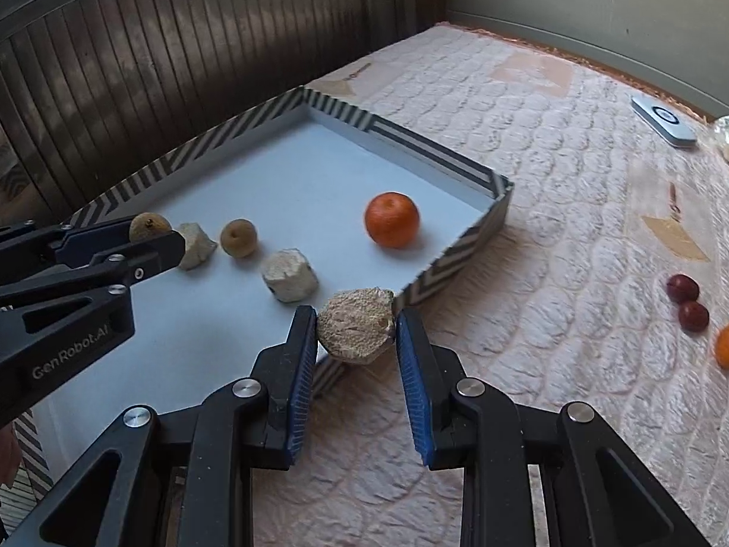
Input: If sunlight bounced off a mirror at the orange at pixel (391, 217) and landed on the tan fruit at pixel (147, 225), which way in the frame would the reflected light travel, right or left? Format: JSON
Output: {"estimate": "left"}
Input: Measuring horizontal pixel position from the image's left edge, is the orange at pixel (391, 217) farther from that edge than the tan fruit at pixel (147, 225)? Format: JSON
Output: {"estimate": "yes"}
Input: Rotating the picture 90 degrees counterclockwise, which would sit farther left, the orange at pixel (391, 217) or the grey remote at pixel (645, 107)? Format: JSON
Output: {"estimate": "the grey remote"}
Input: Considering only the orange at pixel (391, 217) and the grey remote at pixel (645, 107), is the orange at pixel (391, 217) in the background or the foreground? Format: JSON
Output: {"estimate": "the foreground"}
Input: Rebuilding this photo as paper cutout layers, should the grey remote at pixel (645, 107) be placed behind the tan fruit at pixel (147, 225)? Format: JSON
Output: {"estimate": "yes"}
Input: Which side of the frame, left or right, is free of the grey remote at pixel (645, 107)? Format: JSON
Output: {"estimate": "left"}
